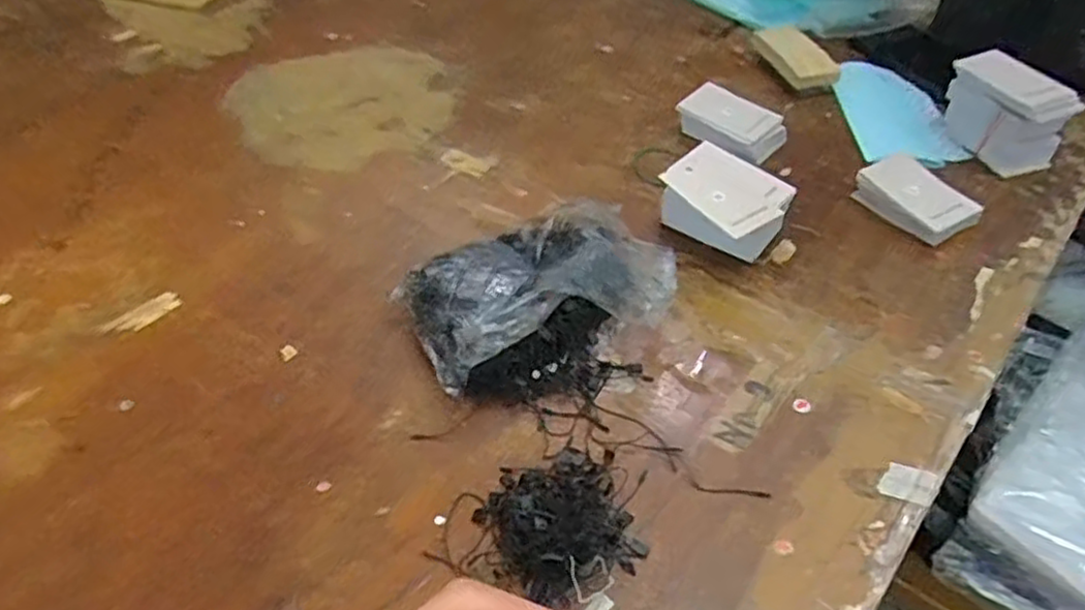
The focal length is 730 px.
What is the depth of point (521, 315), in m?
0.455
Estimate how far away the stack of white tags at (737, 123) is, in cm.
66.4
